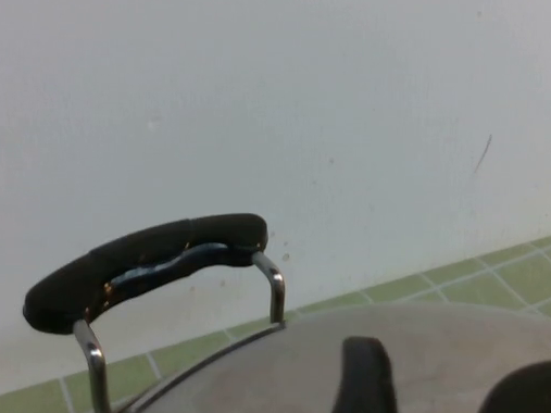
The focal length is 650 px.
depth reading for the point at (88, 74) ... 30.8 centimetres
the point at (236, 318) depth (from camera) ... 43.1 centimetres
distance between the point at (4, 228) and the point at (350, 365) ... 27.5 centimetres
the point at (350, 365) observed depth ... 9.8 centimetres
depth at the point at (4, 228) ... 33.0 centimetres
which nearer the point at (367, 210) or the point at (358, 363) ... the point at (358, 363)
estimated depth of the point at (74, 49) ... 30.0 centimetres
